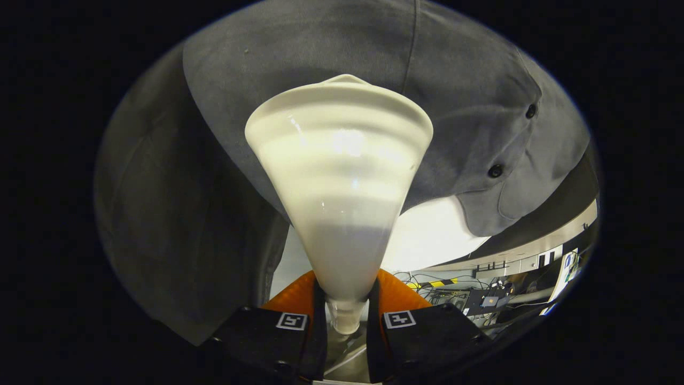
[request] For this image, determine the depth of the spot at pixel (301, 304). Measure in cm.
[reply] The scene depth at the spot at pixel (301, 304) is 8 centimetres.
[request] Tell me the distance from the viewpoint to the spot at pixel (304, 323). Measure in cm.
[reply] The spot at pixel (304, 323) appears at a camera distance of 6 centimetres.
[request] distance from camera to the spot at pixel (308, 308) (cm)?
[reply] The camera is separated from the spot at pixel (308, 308) by 8 centimetres.
